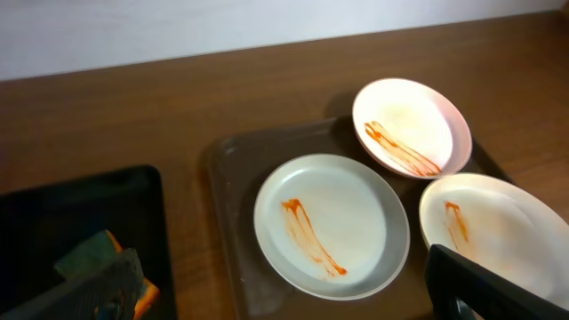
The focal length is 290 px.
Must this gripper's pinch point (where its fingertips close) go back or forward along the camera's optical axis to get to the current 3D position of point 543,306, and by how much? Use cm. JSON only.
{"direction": "back", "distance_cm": 3.5}

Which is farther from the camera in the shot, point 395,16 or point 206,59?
point 395,16

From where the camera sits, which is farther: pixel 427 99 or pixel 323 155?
pixel 427 99

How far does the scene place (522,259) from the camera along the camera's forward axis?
1.180 feet

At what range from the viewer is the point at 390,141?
44.7 cm

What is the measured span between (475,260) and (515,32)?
26.64 inches

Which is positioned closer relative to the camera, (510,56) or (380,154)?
(380,154)

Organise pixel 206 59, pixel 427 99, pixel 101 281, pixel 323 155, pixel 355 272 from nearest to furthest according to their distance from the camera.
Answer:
pixel 101 281 → pixel 355 272 → pixel 323 155 → pixel 427 99 → pixel 206 59

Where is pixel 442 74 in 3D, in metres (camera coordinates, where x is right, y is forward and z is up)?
(0.322, 0.588, 0.178)

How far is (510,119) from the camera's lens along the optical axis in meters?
0.521

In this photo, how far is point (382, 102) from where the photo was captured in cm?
48.0

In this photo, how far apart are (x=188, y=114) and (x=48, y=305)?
17.11 inches

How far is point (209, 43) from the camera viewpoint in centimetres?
55.5

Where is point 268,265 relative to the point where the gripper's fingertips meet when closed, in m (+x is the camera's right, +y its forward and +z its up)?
(-0.019, 0.239, -0.087)

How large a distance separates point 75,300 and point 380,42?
0.699 metres

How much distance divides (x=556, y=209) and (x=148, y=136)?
0.605 m

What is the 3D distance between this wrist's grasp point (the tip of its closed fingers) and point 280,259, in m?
0.253

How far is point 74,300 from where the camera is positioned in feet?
0.217

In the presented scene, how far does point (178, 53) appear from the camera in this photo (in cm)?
54.9

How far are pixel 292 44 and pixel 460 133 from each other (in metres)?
0.368

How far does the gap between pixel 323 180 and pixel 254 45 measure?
0.344 metres

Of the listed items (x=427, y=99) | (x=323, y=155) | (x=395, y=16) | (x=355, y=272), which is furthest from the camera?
(x=395, y=16)

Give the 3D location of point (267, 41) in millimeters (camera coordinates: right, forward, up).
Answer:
(-37, 593, 246)

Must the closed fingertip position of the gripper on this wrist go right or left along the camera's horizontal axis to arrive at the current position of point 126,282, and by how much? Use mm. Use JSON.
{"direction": "left", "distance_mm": 47}

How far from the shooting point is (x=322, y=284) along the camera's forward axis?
325mm

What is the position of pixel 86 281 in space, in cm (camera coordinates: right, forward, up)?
(-4.9, 7.1, -3.0)

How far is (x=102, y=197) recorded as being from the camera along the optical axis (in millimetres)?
362
